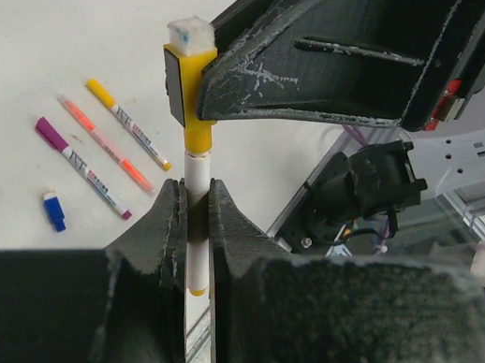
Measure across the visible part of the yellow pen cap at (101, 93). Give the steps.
Physical size: about 4.1 cm
Endpoints: (88, 80), (113, 105)
Apparent size = sqrt((113 - 88)^2 + (105 - 80)^2) = 35 px
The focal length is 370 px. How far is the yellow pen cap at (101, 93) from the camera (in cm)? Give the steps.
Depth = focal length * physical size / apparent size = 370 * 4.1 / 35 = 43.3 cm
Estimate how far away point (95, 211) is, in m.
0.38
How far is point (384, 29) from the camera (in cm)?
12.7
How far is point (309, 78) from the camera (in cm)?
12.3
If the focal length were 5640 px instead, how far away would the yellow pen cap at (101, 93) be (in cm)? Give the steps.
Depth = focal length * physical size / apparent size = 5640 * 4.1 / 35 = 660.7 cm
